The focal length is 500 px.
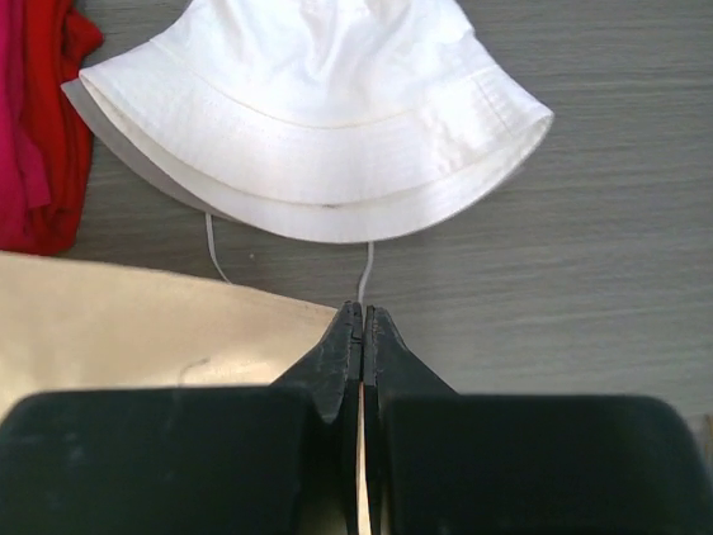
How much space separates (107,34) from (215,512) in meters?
0.411

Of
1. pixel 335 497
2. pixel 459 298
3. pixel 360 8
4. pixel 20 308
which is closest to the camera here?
pixel 335 497

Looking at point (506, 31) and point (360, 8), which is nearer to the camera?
point (360, 8)

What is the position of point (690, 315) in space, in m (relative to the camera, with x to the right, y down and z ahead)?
(0.253, 0.036, 0.364)

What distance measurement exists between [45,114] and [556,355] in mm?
385

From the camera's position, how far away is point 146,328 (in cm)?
22.6

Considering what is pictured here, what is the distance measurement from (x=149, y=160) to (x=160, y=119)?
36 mm

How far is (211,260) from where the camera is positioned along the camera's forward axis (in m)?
0.349

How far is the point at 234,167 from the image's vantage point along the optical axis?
333 millimetres

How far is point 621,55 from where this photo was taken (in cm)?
37.9

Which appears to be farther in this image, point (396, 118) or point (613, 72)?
point (613, 72)

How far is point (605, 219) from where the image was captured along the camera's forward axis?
36.7 centimetres

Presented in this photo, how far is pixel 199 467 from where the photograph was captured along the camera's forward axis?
0.033 m

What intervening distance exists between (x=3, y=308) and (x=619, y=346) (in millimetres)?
382

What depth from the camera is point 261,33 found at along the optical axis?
322 millimetres

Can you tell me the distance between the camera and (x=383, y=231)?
0.344 metres

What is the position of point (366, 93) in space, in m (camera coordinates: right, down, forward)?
(0.006, -0.116, 0.329)

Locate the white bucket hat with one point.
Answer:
(311, 98)
